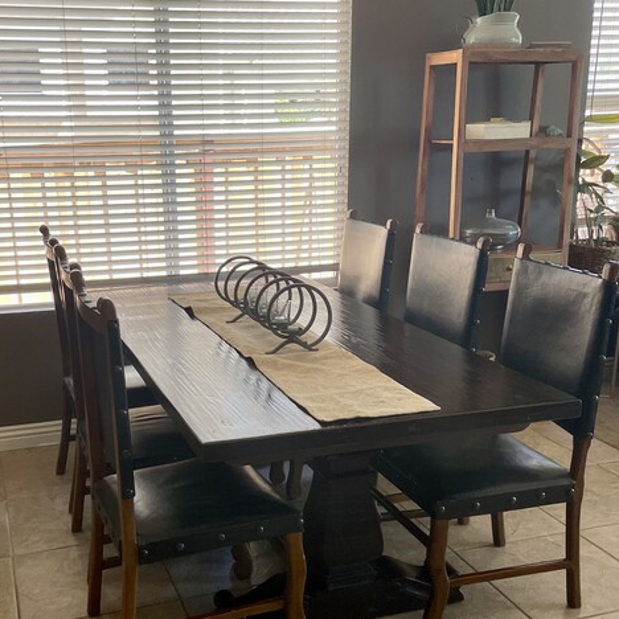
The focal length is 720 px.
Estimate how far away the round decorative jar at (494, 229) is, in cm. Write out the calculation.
Edges: (461, 230), (521, 230)
Actual size ≈ 26.5 cm
Size in the image = 521 - 461 = 60 px
Distance from the camera = focal length * actual size / size in the image = 720 * 26.5 / 60 = 318.0 cm
